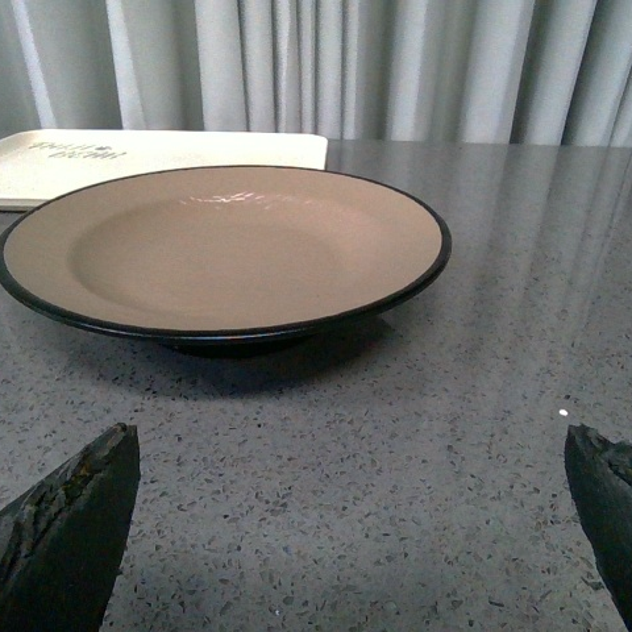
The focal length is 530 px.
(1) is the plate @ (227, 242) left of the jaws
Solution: Yes
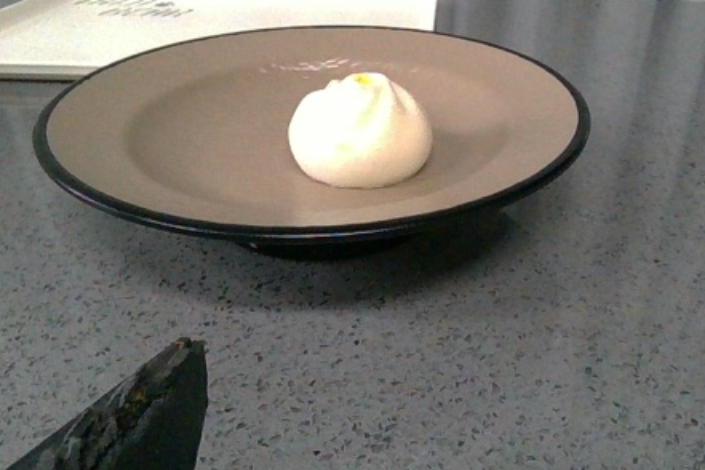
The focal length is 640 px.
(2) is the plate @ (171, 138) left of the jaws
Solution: Yes
